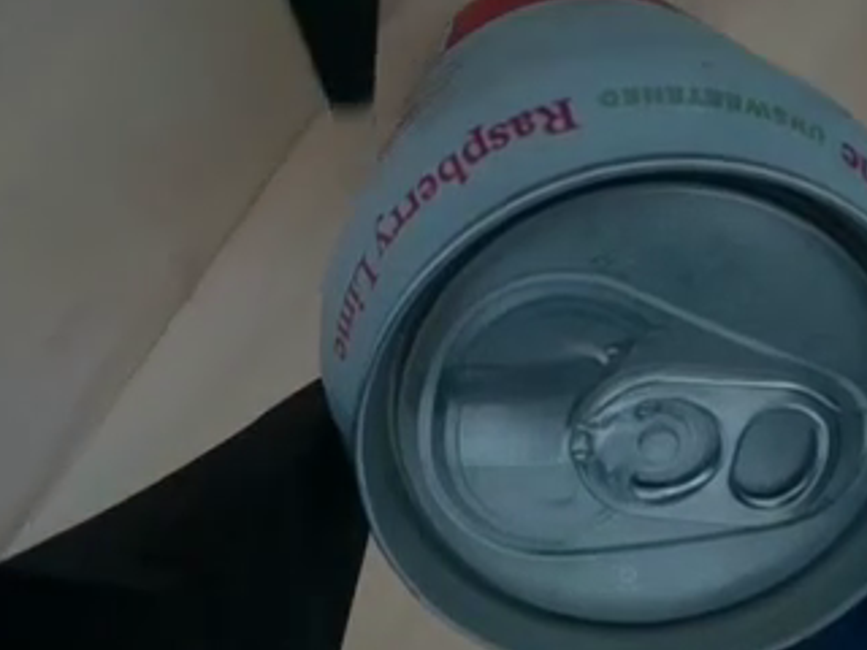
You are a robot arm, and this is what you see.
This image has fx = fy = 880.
camera image wise should i go up or down to be aiming at the white canned beverage Answer: Up
What distance separates the white canned beverage from the camera (millimeters)? Answer: 80 mm
